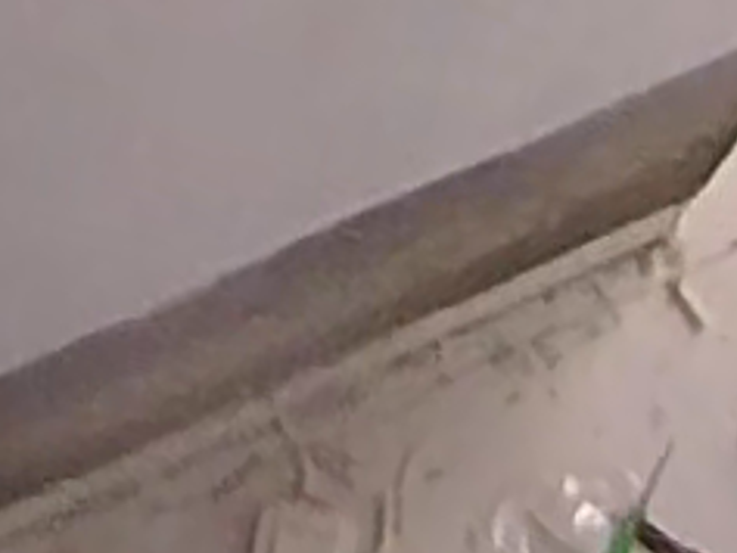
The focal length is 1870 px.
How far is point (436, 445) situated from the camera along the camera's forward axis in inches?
70.64

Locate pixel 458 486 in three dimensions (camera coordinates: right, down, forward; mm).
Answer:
(85, 199, 1782)

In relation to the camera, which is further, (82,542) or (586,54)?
(82,542)

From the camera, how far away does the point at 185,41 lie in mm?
1069

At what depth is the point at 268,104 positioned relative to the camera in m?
1.133

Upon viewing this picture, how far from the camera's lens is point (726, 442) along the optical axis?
6.055ft

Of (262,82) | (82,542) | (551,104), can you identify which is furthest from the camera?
(82,542)

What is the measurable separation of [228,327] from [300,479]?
6.04 inches

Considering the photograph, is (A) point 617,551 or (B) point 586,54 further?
(A) point 617,551

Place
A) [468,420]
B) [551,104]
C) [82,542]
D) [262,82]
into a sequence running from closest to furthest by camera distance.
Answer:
[262,82] < [551,104] < [82,542] < [468,420]

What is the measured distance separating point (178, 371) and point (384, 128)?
58.7cm

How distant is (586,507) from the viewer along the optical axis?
1668 mm

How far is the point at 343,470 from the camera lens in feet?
5.631

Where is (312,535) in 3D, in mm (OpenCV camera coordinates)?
(-50, 234, 1677)

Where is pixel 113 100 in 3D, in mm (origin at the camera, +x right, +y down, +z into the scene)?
(-148, -102, 1085)

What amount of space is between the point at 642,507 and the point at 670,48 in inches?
26.58

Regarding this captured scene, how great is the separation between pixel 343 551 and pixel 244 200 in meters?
0.579

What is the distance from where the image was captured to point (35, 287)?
1166 millimetres

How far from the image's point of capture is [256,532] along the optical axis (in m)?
1.679

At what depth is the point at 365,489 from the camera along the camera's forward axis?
5.635 feet

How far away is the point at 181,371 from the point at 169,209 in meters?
0.550

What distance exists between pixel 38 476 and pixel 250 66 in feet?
2.258

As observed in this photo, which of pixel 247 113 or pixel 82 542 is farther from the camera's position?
pixel 82 542
